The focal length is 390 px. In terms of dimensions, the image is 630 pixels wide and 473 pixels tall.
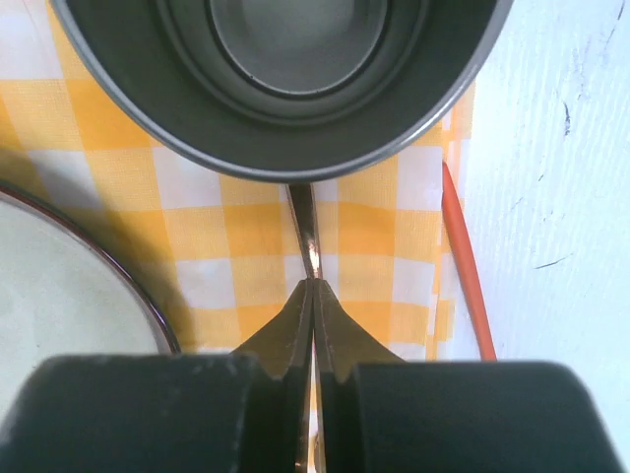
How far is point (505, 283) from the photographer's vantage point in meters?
0.188

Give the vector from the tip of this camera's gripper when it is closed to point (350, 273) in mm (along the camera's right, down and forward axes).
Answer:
(18, -3, 32)

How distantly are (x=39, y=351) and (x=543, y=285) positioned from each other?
254 mm

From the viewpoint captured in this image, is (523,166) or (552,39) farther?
(523,166)

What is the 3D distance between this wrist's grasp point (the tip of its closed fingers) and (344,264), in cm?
3.4

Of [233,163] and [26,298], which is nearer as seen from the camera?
[233,163]

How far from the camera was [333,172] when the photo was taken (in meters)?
0.075

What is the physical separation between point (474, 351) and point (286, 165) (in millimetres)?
176

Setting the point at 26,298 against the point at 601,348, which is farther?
the point at 601,348

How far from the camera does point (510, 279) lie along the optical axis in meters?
0.187

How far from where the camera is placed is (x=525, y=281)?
0.188 meters

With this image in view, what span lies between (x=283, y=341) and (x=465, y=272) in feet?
0.406

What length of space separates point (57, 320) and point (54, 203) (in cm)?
6.0

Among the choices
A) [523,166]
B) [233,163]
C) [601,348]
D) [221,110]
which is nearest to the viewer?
[233,163]

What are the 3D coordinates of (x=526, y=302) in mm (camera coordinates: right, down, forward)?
(107, 31, 194)

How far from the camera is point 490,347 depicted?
20.5 cm

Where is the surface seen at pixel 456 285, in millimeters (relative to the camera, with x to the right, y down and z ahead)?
(69, 21, 187)

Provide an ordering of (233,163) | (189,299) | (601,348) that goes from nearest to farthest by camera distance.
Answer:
(233,163) < (189,299) < (601,348)

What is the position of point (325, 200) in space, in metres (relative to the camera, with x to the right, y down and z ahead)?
(0.004, -0.017, 0.163)

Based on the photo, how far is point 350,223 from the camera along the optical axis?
0.550 feet

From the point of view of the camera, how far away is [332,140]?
0.093 m

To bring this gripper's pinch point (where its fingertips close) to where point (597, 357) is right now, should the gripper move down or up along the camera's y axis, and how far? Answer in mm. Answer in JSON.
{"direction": "down", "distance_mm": 46}

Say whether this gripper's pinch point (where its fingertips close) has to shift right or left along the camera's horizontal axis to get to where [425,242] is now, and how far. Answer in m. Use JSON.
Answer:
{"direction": "right", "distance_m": 0.049}

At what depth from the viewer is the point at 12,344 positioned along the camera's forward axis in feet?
0.621

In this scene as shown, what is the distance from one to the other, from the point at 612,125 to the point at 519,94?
1.69 inches

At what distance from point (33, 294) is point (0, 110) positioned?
0.266ft

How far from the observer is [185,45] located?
10.8cm
